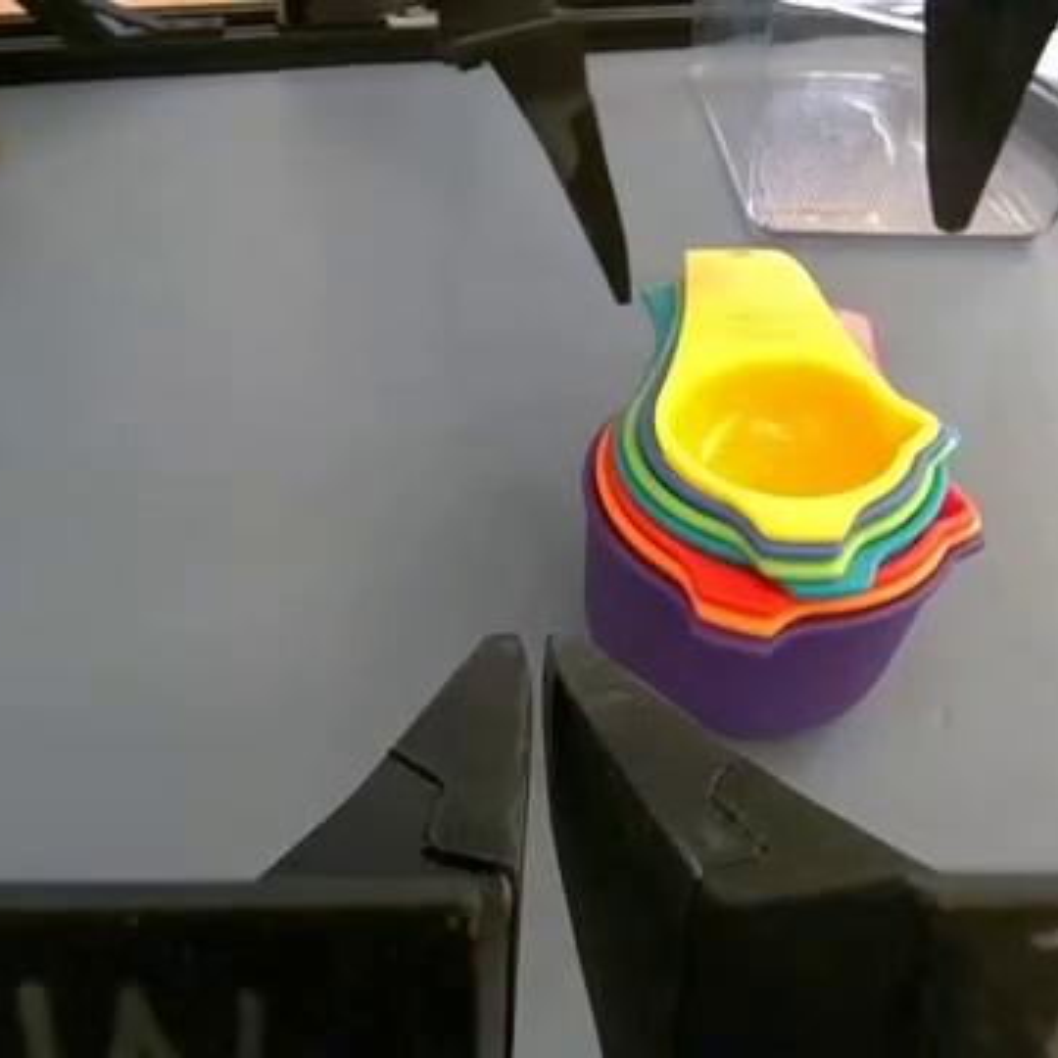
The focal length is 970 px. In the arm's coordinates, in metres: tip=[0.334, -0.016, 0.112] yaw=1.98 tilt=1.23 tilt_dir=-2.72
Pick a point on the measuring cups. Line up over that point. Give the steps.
Measuring cups: pixel (783, 530)
Where the gripper would land: below the picture
Offset right in the picture ≈ 0.050 m
Offset up in the picture ≈ 0.073 m
Picture right, in the arm's axes = (cos(yaw), sin(yaw)) = (cos(1.98), sin(1.98)) = (-0.398, 0.917)
Picture up, in the arm's axes = (-sin(yaw), cos(yaw)) = (-0.917, -0.398)
Move = offset right * picture right + offset up * picture up = 0.050 * (-0.398, 0.917) + 0.073 * (-0.917, -0.398) = (-0.087, 0.017) m
Goal = tip + move = (0.334, -0.016) + (-0.087, 0.017) = (0.247, 0.001) m
Distance to move = sqrt((-0.087)^2 + 0.017^2) = 0.089 m
Already lined up (within 0.02 m)? 0.089 >= 0.02, so no
